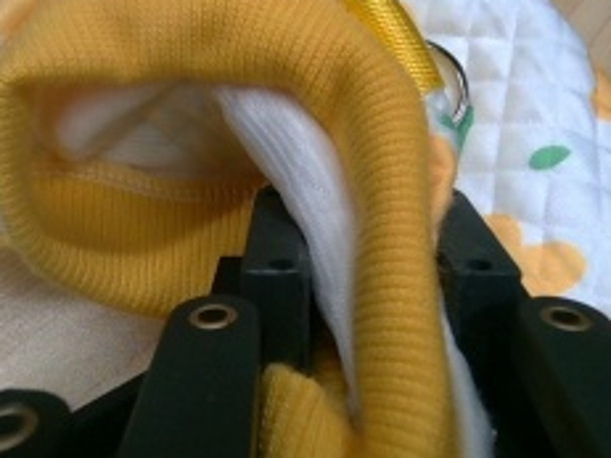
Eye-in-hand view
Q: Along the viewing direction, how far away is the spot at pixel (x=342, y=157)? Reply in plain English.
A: 8.2cm or so.
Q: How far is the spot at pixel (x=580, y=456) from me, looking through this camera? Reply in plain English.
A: Looks like 5.6cm.
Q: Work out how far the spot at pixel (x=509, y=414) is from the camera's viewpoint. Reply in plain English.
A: Roughly 7.5cm.
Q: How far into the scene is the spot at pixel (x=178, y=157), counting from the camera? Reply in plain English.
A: Roughly 9.9cm.
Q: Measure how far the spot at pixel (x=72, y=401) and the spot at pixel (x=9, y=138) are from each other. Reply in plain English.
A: About 6.6cm.
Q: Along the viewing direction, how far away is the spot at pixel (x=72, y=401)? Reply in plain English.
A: About 12.5cm from the camera.
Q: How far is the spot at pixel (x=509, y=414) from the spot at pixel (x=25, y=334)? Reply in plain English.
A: Roughly 10.4cm.
